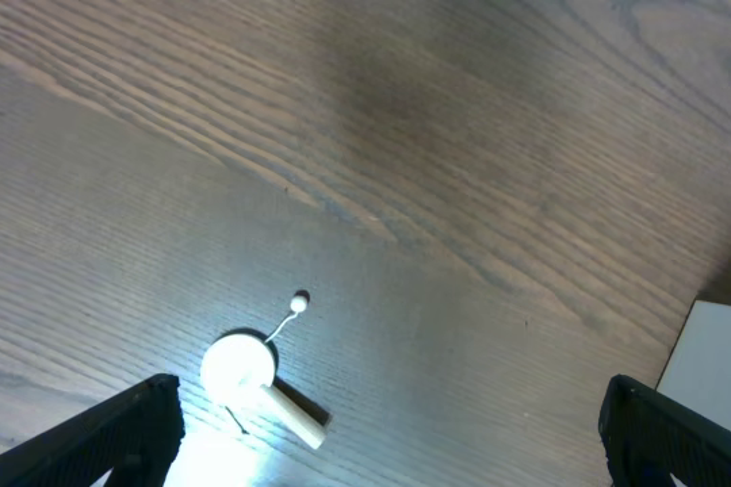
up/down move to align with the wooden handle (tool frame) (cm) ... down: 17.7
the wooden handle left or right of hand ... left
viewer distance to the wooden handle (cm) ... 30.7
